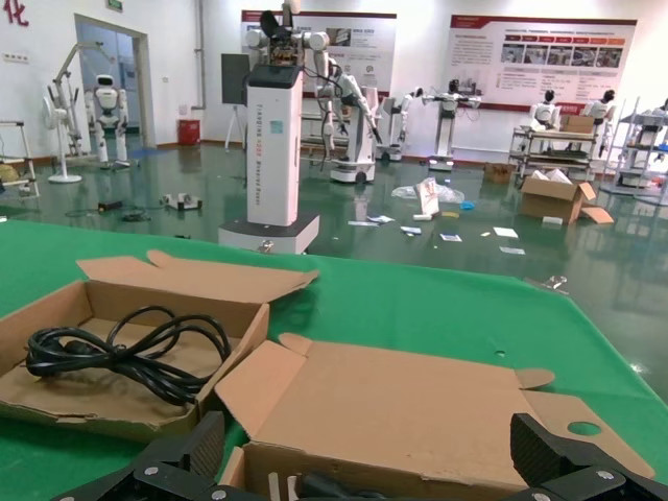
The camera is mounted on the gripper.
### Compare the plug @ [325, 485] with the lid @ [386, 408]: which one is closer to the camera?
the plug

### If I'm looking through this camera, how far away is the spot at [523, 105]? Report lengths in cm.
639.0 cm

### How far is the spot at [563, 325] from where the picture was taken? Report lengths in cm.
60.0 cm

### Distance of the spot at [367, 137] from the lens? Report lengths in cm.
563.0 cm

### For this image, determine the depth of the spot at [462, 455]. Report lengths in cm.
31.2 cm

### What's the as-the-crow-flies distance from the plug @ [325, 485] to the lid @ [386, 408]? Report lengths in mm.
119 mm

